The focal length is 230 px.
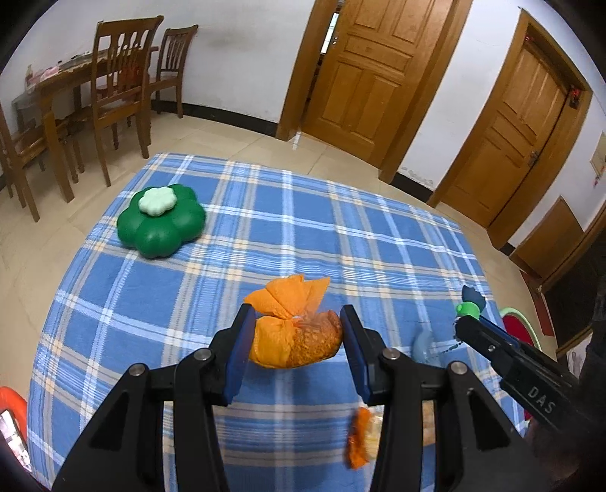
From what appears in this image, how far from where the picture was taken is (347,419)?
140mm

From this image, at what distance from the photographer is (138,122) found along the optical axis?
3.269ft

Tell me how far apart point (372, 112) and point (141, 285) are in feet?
6.411

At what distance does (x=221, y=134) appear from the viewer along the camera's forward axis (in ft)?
5.209

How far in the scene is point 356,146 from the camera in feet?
5.993

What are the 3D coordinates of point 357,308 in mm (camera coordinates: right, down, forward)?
(54, 55, 211)

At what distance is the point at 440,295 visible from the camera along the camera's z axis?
250 mm

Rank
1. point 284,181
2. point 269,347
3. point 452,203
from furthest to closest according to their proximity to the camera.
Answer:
point 452,203, point 284,181, point 269,347

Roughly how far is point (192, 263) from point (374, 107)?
190.7cm

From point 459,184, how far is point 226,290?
7.216 ft

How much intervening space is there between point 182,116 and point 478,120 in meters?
2.464

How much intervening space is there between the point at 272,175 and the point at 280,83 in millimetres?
1580

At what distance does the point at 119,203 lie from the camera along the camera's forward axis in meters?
0.214

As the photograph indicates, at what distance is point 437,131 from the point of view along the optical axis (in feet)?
4.221

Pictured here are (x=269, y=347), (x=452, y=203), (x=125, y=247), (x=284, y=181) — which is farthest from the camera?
(x=452, y=203)

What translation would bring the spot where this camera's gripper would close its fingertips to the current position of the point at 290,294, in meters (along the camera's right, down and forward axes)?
(-0.006, -0.008, 0.010)

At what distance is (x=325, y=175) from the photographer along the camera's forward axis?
1511mm

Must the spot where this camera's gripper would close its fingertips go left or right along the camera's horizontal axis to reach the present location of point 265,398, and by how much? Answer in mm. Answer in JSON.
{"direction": "left", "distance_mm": 25}

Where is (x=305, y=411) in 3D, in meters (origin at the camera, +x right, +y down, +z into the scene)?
(0.003, 0.117, 0.140)

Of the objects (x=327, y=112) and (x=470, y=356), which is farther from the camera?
(x=327, y=112)

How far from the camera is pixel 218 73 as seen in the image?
1.417 m

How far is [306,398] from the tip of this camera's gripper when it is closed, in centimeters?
7.6

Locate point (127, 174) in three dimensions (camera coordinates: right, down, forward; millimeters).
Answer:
(-1040, -455, 1060)

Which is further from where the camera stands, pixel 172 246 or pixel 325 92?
pixel 325 92

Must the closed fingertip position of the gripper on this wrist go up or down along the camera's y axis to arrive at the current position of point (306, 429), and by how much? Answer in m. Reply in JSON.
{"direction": "down", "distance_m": 0.093}

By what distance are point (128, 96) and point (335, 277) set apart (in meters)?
1.471

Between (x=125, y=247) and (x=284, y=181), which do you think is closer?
(x=125, y=247)
